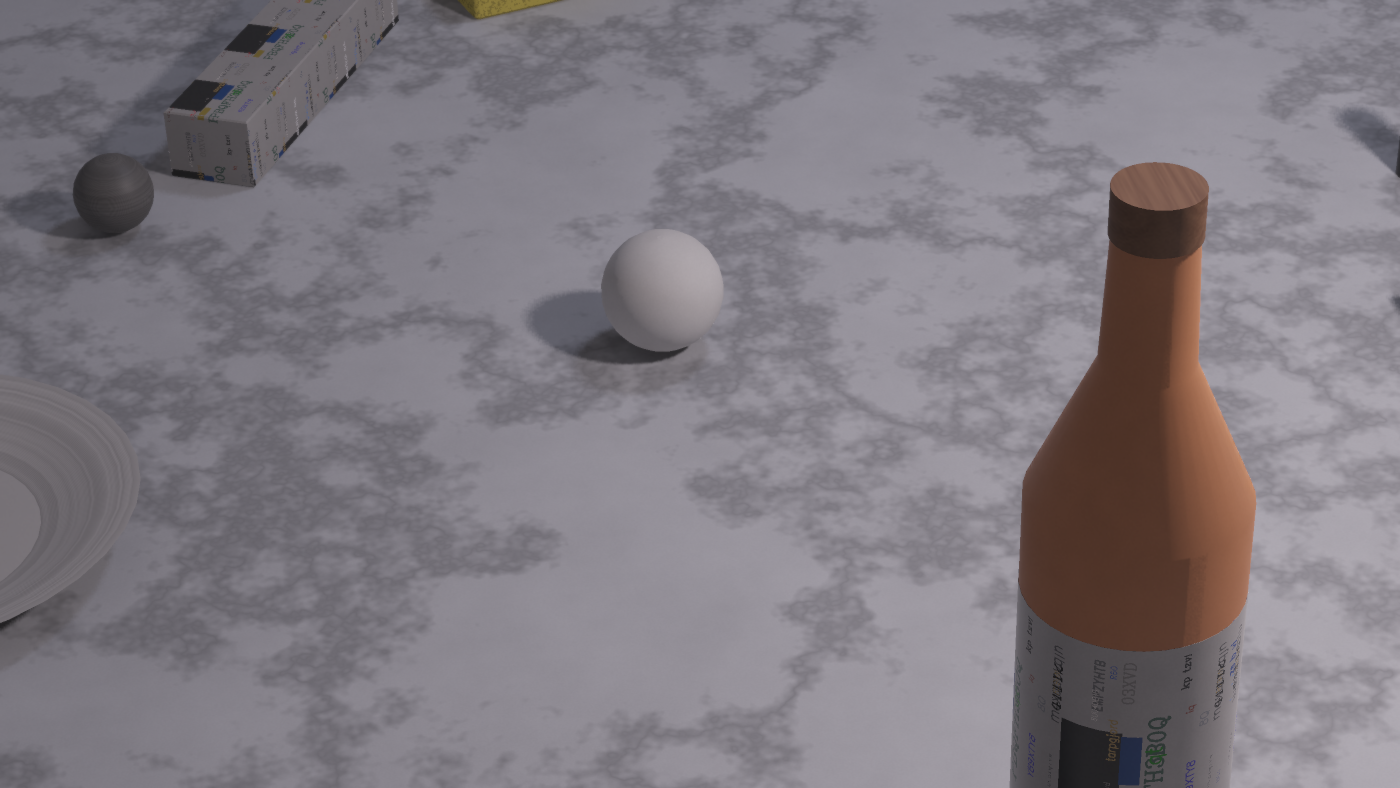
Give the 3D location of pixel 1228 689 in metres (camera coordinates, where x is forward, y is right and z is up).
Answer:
(1.010, 0.176, -0.098)

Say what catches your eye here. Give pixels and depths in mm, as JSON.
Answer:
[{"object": "ball", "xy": [113, 193], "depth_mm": 1494}, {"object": "bottle", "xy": [1136, 531], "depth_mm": 960}]

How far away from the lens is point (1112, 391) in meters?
0.957

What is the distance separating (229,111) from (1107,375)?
705mm

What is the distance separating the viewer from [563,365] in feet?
4.620

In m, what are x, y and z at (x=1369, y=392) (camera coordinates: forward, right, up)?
(1.373, 0.303, 0.001)

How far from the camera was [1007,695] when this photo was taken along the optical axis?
1.200 meters

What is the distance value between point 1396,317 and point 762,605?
0.368 meters

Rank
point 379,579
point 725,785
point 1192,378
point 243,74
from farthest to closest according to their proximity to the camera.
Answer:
point 243,74
point 379,579
point 725,785
point 1192,378

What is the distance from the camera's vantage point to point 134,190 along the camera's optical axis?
1498 millimetres

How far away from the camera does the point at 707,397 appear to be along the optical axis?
54.44 inches

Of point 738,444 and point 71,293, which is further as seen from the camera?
point 71,293

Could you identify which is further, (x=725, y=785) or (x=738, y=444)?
(x=738, y=444)

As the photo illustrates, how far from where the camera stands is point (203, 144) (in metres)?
1.549

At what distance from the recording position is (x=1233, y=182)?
1535mm

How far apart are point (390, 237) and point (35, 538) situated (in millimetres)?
285

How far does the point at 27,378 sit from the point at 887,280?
0.409m

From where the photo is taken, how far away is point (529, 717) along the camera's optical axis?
1.196m
